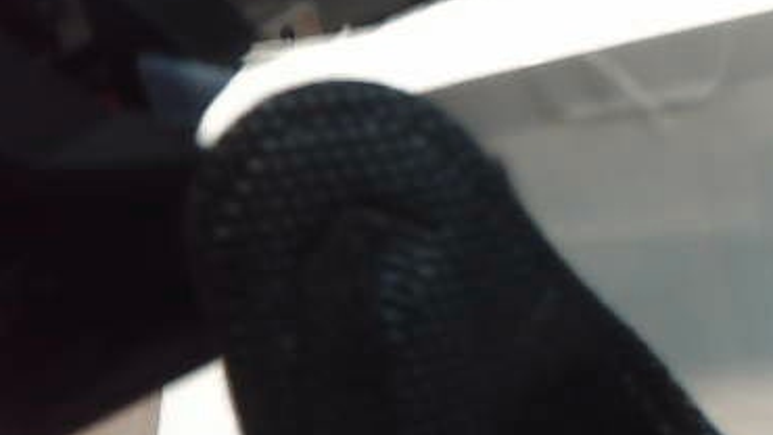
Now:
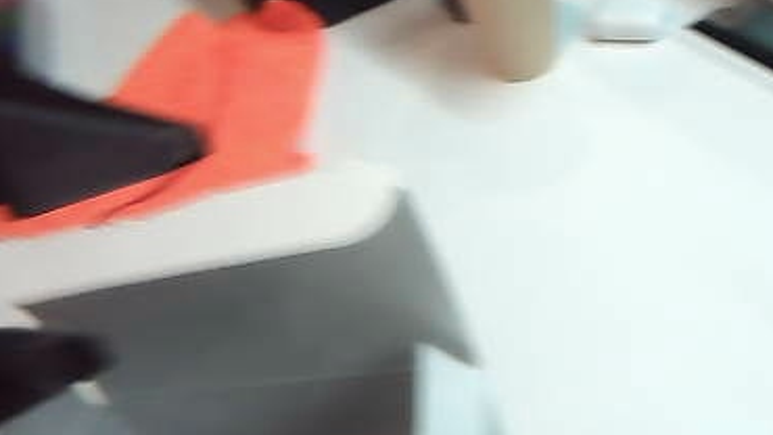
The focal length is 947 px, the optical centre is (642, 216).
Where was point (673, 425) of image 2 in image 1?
out of view
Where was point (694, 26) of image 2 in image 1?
out of view
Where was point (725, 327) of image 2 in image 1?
out of view
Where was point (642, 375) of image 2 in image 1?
out of view
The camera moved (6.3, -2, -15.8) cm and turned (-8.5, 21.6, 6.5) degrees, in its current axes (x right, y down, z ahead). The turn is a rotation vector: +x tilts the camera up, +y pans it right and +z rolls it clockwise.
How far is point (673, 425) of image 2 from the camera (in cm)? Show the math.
Same point in image 1: out of view, so can't triangulate
Depth by eye ≈ 46.4 cm
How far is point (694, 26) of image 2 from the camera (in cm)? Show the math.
Same point in image 1: out of view, so can't triangulate
Depth by eye ≈ 70.7 cm
